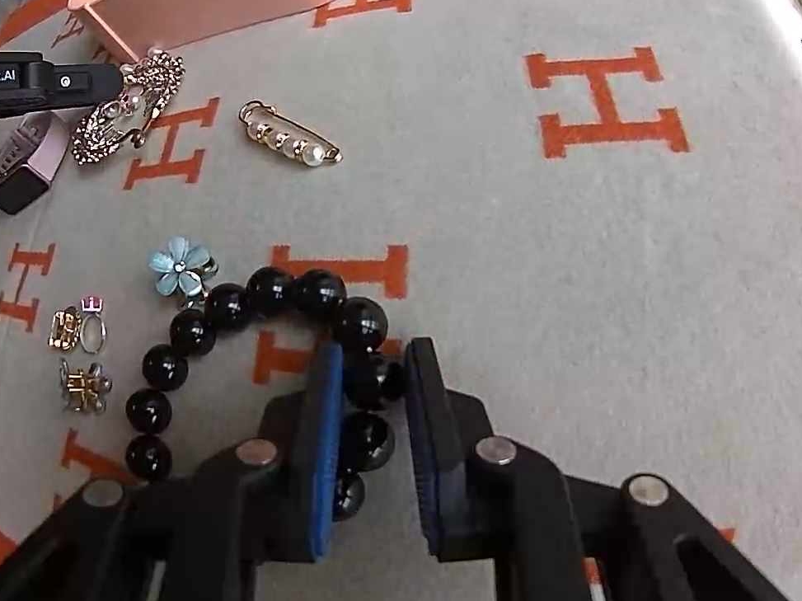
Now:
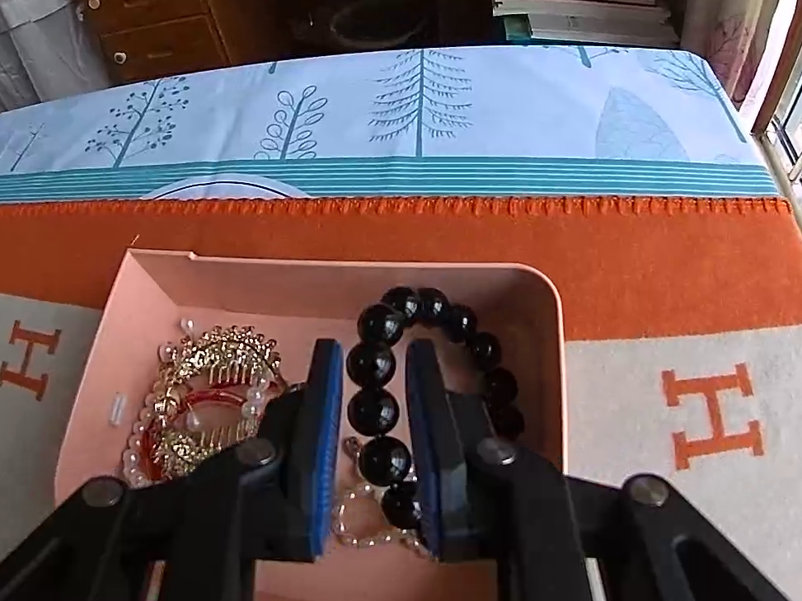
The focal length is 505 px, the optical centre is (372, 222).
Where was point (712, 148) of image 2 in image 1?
out of view
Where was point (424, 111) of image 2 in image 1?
out of view
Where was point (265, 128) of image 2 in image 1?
out of view
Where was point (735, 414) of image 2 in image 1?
out of view
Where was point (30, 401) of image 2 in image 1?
[73, 38]
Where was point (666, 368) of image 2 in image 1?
out of view
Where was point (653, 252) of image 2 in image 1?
out of view
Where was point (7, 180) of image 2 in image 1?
out of view
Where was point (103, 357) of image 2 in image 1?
out of view
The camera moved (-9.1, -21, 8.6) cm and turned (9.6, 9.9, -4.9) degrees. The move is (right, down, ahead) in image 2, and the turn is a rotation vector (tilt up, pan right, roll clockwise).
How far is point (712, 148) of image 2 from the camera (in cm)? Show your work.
Same point in image 1: out of view, so can't triangulate
Estimated depth ≈ 25.3 cm
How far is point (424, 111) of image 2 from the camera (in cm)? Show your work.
Same point in image 1: out of view, so can't triangulate
Estimated depth ≈ 30.3 cm
